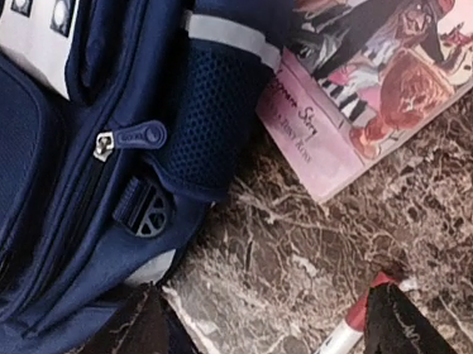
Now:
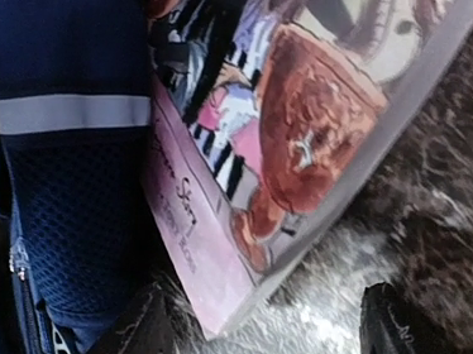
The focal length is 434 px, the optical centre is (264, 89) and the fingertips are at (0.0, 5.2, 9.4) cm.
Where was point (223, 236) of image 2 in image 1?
[342, 140]
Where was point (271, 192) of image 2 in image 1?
[385, 120]
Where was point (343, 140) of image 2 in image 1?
[431, 103]
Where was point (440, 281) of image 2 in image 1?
[447, 182]
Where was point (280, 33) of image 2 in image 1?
[401, 51]
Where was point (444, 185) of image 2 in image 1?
[456, 139]
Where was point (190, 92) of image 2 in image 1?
[321, 61]
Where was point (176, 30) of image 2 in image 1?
[310, 24]
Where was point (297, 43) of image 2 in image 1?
[412, 58]
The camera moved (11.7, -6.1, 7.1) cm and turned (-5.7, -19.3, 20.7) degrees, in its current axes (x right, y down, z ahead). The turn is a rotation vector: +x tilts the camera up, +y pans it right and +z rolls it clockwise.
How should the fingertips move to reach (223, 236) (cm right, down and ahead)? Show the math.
In image 1: (342, 140)
Lens distortion: small
Without the rotation = (342, 140) rotated by (5.7, 19.3, -20.7) degrees = (513, 38)
Disparity in x = 513 − 223 = 290 px
Pixels from centre = 513 − 264 = 249 px
Depth = (focal length × move right − pixels from centre × move ahead) / disparity = (434 × 11.7 − 249 × 7.1) / 290 = (5077.8 − 1767.9) / 290 = 3309.9 / 290 = 11.4 cm
Right of the camera = (x − centre x) × depth / focal length = (223 − 264) × 11.4 / 434 = -1.1 cm
Down from the camera = (y − centre y) × depth / focal length = (236 − 89) × 11.4 / 434 = 3.9 cm
Offset = (right, down, depth) − fingertips = (-1.1, 3.9, 11.4) − (0.0, 5.2, 9.4) = (-1.1, -1.3, 2.0) cm
Between the fingers? no
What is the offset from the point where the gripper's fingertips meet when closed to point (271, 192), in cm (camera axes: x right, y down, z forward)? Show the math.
In image 1: (385, 120)
Lens distortion: small
Without the rotation = (385, 120) rotated by (5.7, 19.3, -20.7) degrees = (559, -3)
Disparity in x = 559 − 271 = 288 px
Pixels from centre = 559 − 264 = 295 px
Depth = (focal length × move right − pixels from centre × move ahead) / disparity = (434 × 11.7 − 295 × 7.1) / 288 = (5077.8 − 2094.5) / 288 = 2983.3 / 288 = 10.4 cm
Right of the camera = (x − centre x) × depth / focal length = (271 − 264) × 10.4 / 434 = 0.2 cm
Down from the camera = (y − centre y) × depth / focal length = (192 − 89) × 10.4 / 434 = 2.5 cm
Offset = (right, down, depth) − fingertips = (0.2, 2.5, 10.4) − (0.0, 5.2, 9.4) = (0.2, -2.7, 1.0) cm
Between the fingers? no
